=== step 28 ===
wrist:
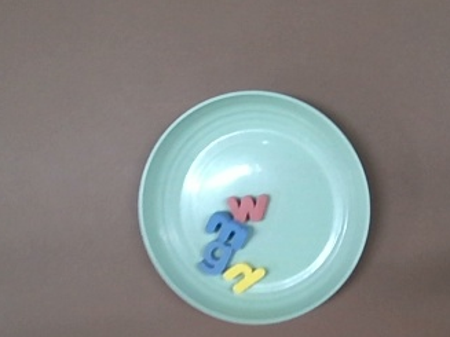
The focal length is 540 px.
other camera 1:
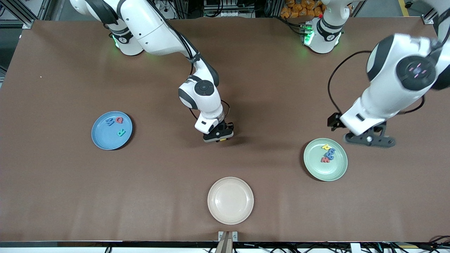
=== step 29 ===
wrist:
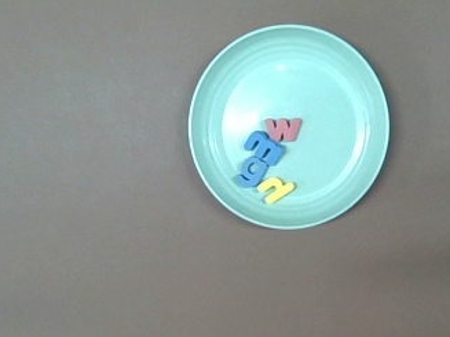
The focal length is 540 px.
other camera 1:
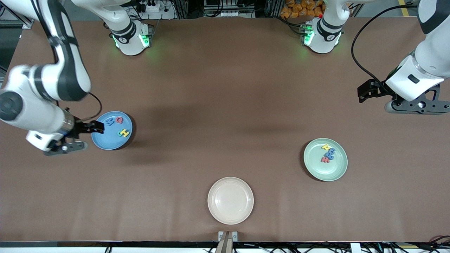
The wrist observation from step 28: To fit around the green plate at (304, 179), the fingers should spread 199 mm.
